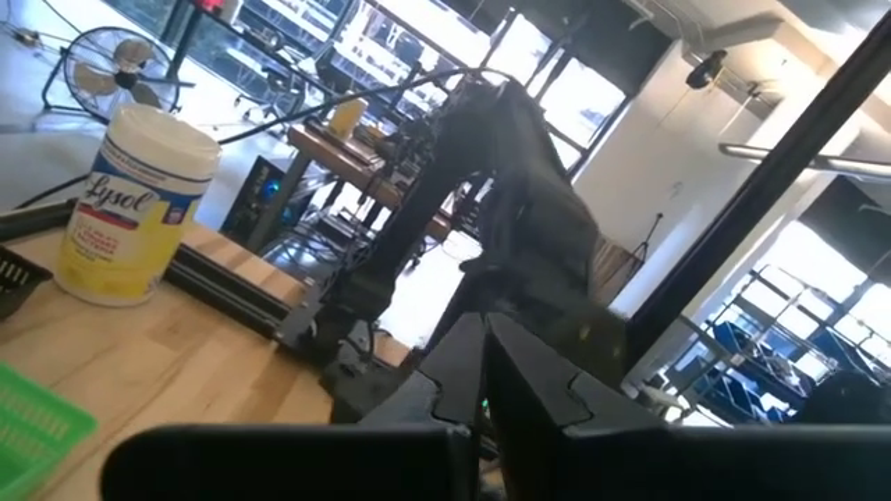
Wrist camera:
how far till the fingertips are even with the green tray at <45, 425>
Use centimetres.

17.4

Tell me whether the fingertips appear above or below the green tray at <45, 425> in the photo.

above

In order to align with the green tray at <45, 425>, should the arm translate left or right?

left

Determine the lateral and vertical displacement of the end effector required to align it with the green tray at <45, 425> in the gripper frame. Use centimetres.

left by 31.4 and down by 17.9

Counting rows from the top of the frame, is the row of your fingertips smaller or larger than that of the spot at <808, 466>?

smaller

